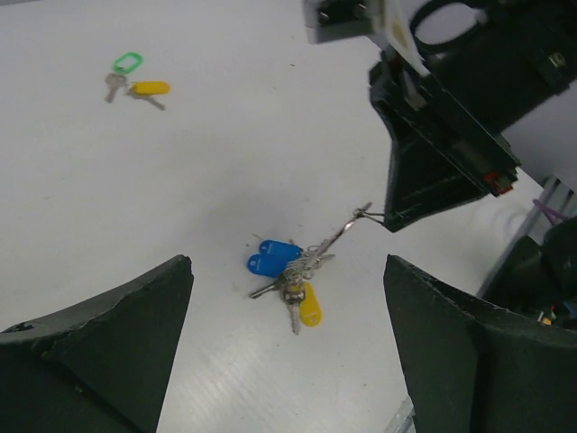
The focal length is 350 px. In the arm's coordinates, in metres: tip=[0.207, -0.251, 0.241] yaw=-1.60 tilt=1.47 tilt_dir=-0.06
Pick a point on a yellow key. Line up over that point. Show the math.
Yellow key: pixel (311, 315)
Going straight down, the gripper lands at: (220, 366)
Gap right in the image ≈ 0.088 m
Gap up in the image ≈ 0.057 m
Image right, in the arm's axes = (cos(yaw), sin(yaw)) = (cos(-1.60), sin(-1.60)) = (-0.029, -1.000)
Image up, in the arm's axes = (-sin(yaw), cos(yaw)) = (1.000, -0.029)
Move = gap right × image right + gap up × image up = 0.088 × (-0.029, -1.000) + 0.057 × (1.000, -0.029) = (0.054, -0.090) m
New position = tip + move = (0.207, -0.251) + (0.054, -0.090) = (0.261, -0.341) m
Length of the move = √(0.054² + (-0.090)²) = 0.105 m
Lined up before moving (within 0.02 m)? 0.105 ≥ 0.02, so no
